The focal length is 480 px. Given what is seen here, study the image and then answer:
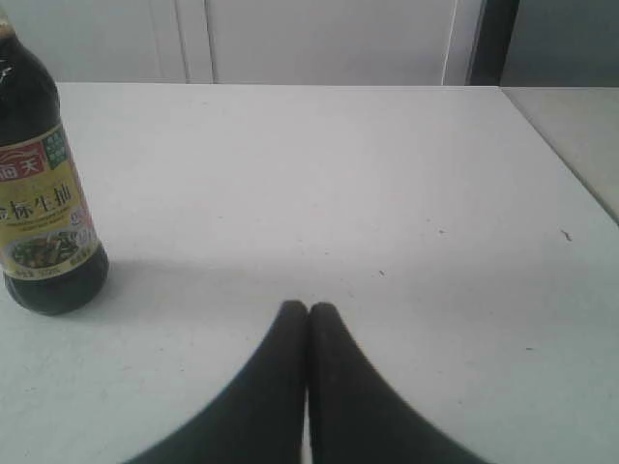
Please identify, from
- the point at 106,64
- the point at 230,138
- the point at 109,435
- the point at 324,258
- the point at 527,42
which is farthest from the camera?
the point at 106,64

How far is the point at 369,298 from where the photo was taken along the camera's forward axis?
13.91 inches

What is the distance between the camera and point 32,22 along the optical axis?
3.394 feet

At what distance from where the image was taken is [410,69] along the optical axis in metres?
1.088

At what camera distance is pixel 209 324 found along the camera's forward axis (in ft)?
1.095

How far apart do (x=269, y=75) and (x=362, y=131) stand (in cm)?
58.4

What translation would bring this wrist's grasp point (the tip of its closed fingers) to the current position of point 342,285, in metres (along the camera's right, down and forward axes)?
(0.027, 0.025, 0.244)

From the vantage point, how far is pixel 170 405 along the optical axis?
0.284m

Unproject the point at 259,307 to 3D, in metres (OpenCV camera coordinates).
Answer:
(-0.035, 0.070, 0.345)

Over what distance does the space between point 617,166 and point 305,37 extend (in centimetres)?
71.5

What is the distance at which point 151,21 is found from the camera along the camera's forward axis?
1.031 m

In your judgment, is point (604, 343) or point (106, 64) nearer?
point (604, 343)

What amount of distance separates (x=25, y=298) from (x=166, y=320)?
0.303 feet

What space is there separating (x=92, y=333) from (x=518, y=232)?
1.143ft

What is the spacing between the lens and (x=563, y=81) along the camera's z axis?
3.216ft

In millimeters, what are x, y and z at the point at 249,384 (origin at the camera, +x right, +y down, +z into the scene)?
(-10, 29, 79)

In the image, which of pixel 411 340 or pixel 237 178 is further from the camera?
pixel 237 178

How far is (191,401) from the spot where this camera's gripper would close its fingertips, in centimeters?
19.7

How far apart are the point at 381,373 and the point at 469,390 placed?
5.3 cm

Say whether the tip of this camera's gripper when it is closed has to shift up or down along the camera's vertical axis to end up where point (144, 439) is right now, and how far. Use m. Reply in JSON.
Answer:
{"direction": "down", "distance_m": 0.095}

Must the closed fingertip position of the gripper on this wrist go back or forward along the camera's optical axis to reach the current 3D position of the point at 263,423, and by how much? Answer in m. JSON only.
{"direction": "back", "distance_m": 0.053}

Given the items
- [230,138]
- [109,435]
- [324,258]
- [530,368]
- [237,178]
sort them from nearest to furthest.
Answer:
1. [109,435]
2. [530,368]
3. [324,258]
4. [237,178]
5. [230,138]

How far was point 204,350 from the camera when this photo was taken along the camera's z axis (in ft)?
1.035

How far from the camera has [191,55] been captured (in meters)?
1.071

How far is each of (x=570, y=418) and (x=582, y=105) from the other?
49.9 cm

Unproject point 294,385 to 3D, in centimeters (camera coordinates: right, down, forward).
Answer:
(-0.2, 3.0, 8.2)

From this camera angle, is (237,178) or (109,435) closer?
(109,435)
